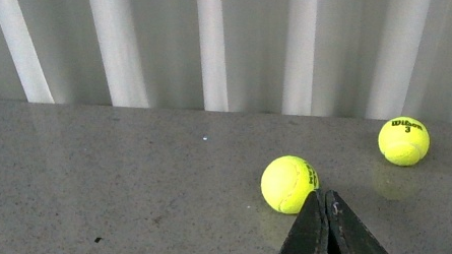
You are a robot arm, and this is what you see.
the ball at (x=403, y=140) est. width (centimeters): 6.8
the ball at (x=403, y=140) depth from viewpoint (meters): 0.549
